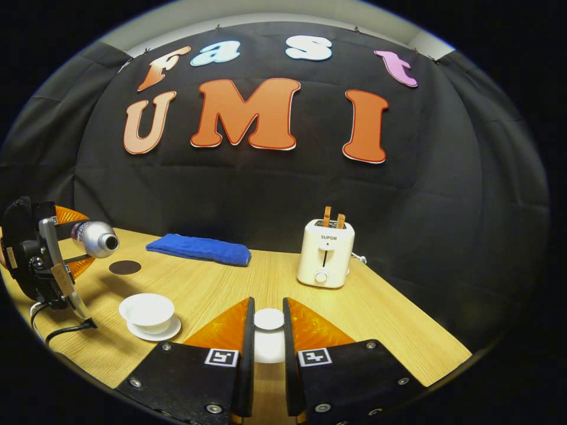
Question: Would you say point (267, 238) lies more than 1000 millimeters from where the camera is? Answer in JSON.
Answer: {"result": false}

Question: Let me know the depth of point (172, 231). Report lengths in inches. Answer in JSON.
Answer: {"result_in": 26.2}

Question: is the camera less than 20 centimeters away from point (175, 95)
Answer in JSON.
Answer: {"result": false}

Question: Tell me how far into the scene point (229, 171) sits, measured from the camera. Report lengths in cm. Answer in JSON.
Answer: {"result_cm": 60.5}

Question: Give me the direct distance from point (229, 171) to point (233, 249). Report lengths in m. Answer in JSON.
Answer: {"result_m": 0.303}

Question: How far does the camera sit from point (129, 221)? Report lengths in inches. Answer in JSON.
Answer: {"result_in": 26.2}

